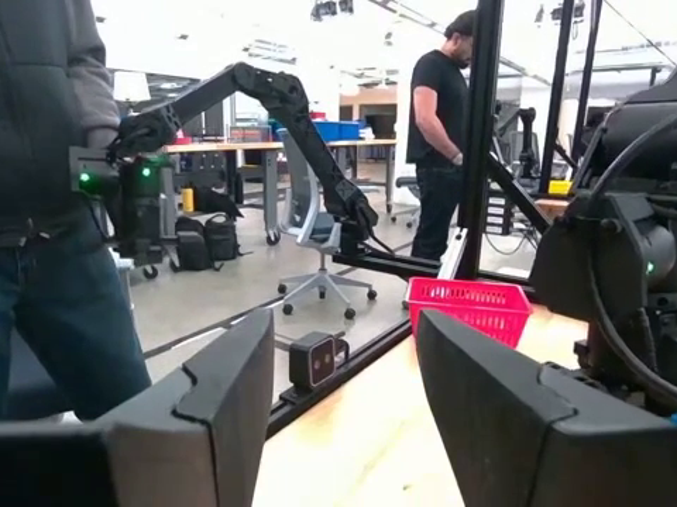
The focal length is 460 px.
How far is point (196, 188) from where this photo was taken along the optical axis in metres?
3.62

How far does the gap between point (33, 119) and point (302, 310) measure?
2.44 m

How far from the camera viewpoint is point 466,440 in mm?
82

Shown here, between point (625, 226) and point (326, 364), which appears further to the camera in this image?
point (326, 364)

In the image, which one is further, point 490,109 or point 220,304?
point 220,304

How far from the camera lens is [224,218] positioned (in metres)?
3.66

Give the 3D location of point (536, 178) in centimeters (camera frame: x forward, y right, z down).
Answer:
(239.4, 100.1, -38.4)

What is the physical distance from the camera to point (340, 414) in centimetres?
44.7

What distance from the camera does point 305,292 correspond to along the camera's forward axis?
316.2 centimetres

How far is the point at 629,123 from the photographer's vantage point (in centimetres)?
32.1

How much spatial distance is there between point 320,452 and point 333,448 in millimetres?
13

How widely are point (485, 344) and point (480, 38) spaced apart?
0.76 meters

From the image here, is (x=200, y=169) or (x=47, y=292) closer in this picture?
(x=47, y=292)

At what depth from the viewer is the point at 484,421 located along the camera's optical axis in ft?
0.25

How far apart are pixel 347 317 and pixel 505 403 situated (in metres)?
2.79

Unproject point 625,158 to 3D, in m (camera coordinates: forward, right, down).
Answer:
(0.289, 0.174, -0.058)

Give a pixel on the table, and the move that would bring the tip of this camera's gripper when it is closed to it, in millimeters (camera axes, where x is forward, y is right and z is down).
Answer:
(339, 440), offset (299, -3, 148)

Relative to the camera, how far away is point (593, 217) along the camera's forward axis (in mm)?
280
